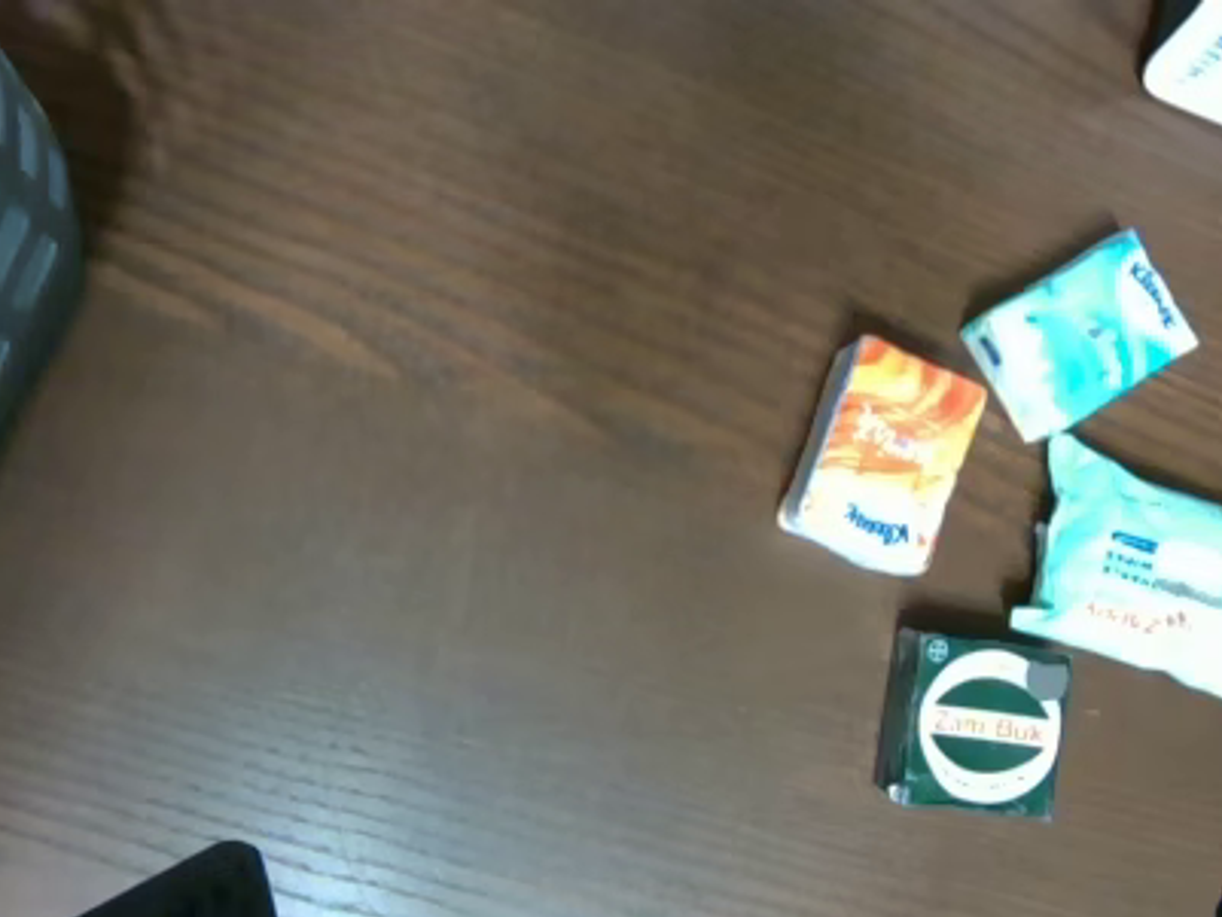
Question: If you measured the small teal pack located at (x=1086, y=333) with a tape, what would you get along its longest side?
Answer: 7.7 cm

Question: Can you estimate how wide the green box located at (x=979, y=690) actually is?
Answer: 6.6 cm

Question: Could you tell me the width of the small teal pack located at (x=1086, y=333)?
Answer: 5.2 cm

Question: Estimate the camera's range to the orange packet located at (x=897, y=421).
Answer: 35.1 cm

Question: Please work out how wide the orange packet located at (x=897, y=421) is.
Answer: 5.5 cm

